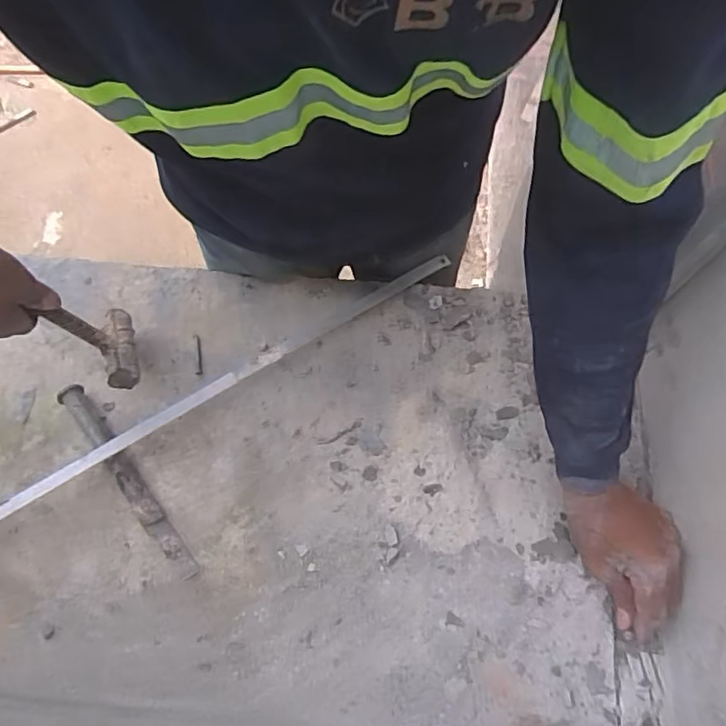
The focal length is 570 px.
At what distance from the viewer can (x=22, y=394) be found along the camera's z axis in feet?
2.05

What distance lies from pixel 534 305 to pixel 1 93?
1977 mm

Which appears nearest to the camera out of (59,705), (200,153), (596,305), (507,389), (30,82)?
(200,153)

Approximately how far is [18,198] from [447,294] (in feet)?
5.00

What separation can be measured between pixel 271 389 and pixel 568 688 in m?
0.40

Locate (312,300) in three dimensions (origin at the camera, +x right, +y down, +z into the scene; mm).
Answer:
(-60, -74, 668)

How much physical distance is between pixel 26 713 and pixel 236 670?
17.5 centimetres

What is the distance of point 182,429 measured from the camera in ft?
2.02

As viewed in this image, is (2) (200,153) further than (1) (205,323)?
No

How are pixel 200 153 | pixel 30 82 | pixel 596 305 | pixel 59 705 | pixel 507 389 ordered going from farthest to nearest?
pixel 30 82 → pixel 507 389 → pixel 59 705 → pixel 596 305 → pixel 200 153

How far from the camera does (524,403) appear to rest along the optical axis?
0.61m

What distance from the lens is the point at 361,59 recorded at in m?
0.28

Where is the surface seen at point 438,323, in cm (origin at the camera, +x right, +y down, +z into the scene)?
(8.7, -4.5, 65.8)

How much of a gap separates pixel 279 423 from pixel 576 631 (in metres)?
0.35

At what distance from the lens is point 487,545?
553 millimetres

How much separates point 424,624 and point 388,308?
13.31 inches

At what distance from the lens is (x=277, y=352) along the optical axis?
0.62 metres

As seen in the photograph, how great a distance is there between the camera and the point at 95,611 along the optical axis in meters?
0.54

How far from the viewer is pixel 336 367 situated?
64.0 cm

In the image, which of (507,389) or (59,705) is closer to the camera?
(59,705)

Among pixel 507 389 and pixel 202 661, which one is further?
pixel 507 389

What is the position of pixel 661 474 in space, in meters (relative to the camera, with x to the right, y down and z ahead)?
(0.282, 0.105, 0.544)

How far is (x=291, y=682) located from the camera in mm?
519
